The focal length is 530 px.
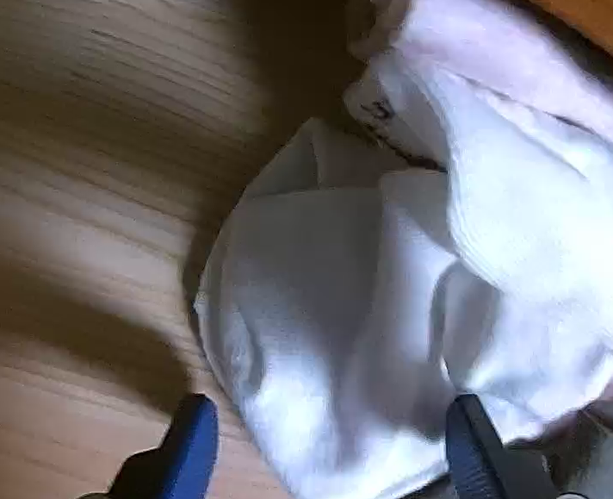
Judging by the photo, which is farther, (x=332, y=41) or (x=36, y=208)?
(x=332, y=41)

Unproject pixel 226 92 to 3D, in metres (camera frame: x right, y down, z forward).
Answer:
(-0.020, -0.039, 0.128)

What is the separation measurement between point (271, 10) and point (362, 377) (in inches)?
3.84

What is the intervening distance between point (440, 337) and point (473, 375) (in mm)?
10

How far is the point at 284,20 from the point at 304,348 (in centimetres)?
8.6

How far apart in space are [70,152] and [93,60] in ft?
0.081

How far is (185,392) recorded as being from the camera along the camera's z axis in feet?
0.386

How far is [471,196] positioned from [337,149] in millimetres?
46

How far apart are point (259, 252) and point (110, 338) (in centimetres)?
4.0

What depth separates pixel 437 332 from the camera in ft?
0.331

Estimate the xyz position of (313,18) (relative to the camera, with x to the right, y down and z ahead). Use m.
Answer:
(0.002, -0.064, 0.136)

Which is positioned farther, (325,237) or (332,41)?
(332,41)

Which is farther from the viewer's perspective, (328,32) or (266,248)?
(328,32)

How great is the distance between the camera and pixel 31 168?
0.369 feet

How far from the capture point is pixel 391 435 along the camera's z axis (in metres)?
0.103

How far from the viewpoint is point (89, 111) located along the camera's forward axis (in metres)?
0.118

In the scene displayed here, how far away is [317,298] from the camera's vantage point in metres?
0.114

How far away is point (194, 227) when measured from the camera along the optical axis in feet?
0.401

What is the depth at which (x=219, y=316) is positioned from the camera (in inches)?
4.52

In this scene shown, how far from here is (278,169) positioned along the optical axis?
12.5cm

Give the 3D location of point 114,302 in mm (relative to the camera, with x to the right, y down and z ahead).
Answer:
(-44, 12, 115)
